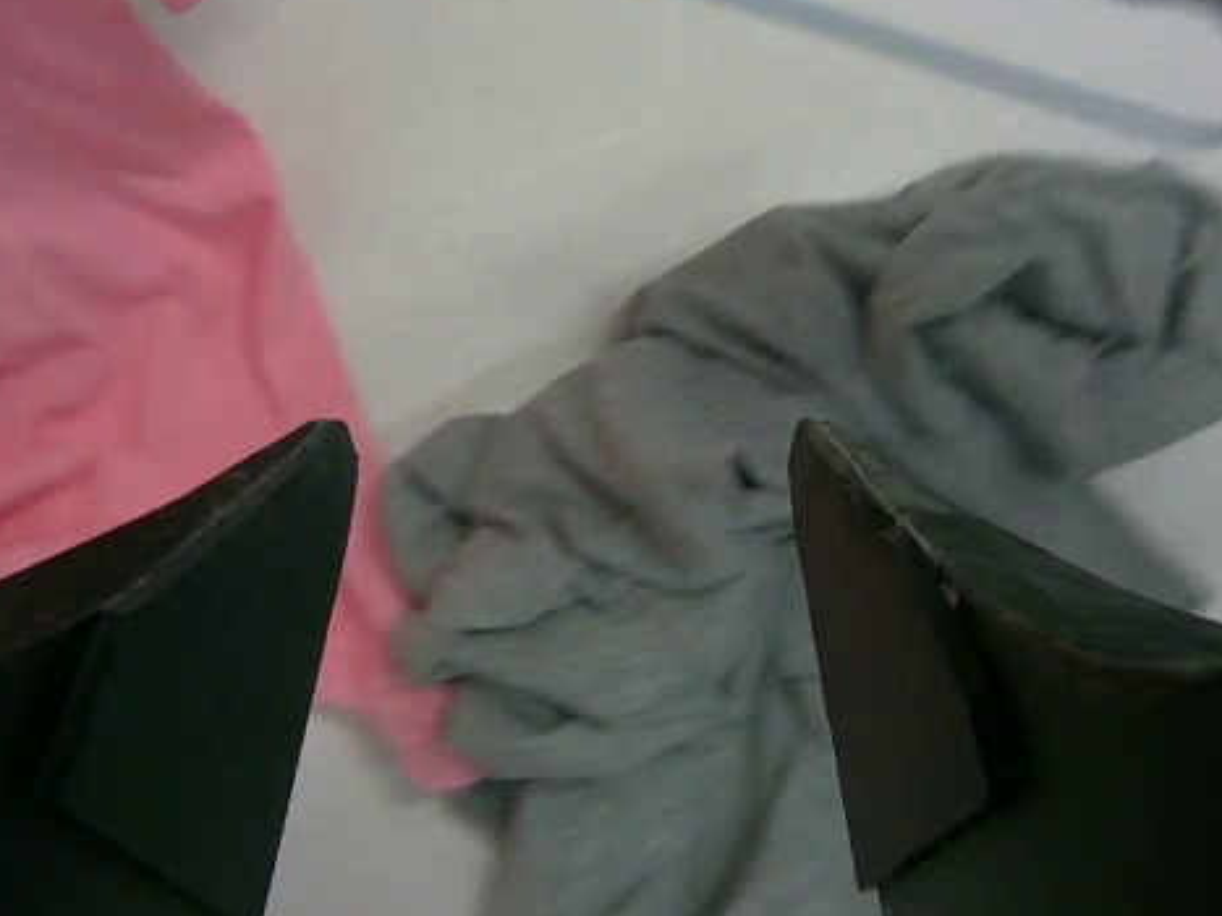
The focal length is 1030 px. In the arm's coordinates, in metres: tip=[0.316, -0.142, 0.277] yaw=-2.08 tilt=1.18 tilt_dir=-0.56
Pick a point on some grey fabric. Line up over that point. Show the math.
Grey fabric: pixel (1013, 323)
Going straight down, the gripper lands at: (513, 557)
Offset right in the image ≈ 0.195 m
Offset up in the image ≈ 0.092 m
Image right, in the arm's axes = (cos(yaw), sin(yaw)) = (cos(-2.08), sin(-2.08)) = (-0.487, -0.873)
Image up, in the arm's axes = (-sin(yaw), cos(yaw)) = (0.873, -0.487)
Move = offset right · image right + offset up · image up = 0.195 · (-0.487, -0.873) + 0.092 · (0.873, -0.487) = (-0.015, -0.215) m
Target = tip + move = (0.316, -0.142) + (-0.015, -0.215) = (0.301, -0.357) m
Length of the move = √((-0.015)² + (-0.215)²) = 0.216 m
Already lined up (within 0.02 m)? 0.216 ≥ 0.02, so no
